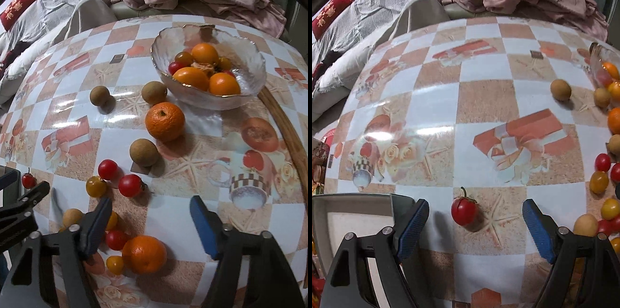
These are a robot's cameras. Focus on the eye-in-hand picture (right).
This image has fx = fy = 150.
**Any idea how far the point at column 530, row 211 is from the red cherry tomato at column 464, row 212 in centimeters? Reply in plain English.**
Going straight from the point at column 530, row 211 to the red cherry tomato at column 464, row 212 covers 5.0 cm.

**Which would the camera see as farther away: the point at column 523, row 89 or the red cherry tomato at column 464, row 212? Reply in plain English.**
Between the point at column 523, row 89 and the red cherry tomato at column 464, row 212, the one lying at greater depth is the point at column 523, row 89.

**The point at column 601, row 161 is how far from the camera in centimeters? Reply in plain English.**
The z-distance from the camera to the point at column 601, row 161 is 9.8 cm.

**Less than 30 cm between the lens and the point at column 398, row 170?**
Yes.

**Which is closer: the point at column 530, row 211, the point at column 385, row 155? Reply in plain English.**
Between the point at column 530, row 211 and the point at column 385, row 155, the one more in the foreground is the point at column 530, row 211.

